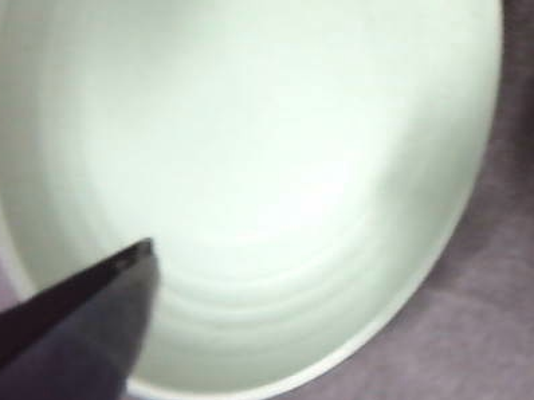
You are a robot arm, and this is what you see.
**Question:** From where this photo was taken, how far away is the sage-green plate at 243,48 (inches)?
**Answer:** 8.0 in

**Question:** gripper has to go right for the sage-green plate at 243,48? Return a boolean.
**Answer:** false

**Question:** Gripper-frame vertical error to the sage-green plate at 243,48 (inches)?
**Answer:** up: 1.1 in

